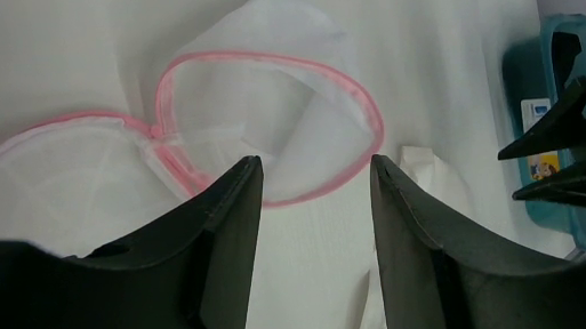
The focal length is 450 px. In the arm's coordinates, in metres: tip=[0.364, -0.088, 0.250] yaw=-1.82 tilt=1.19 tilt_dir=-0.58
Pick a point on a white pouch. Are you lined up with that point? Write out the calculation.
White pouch: at (273, 111)
Going straight down, the gripper lands at: (120, 186)
Error right in the image: about 0.132 m
Error up in the image: about 0.072 m
Image right, in the arm's axes = (cos(yaw), sin(yaw)) = (cos(-1.82), sin(-1.82)) = (-0.247, -0.969)
Image up, in the arm's axes = (-sin(yaw), cos(yaw)) = (0.969, -0.247)
Move = error right * image right + error up * image up = 0.132 * (-0.247, -0.969) + 0.072 * (0.969, -0.247) = (0.037, -0.146) m
New position = tip + move = (0.364, -0.088) + (0.037, -0.146) = (0.401, -0.234) m
Distance to move = sqrt(0.037^2 + (-0.146)^2) = 0.151 m
Lined up (within 0.02 m)? 0.151 >= 0.02, so no
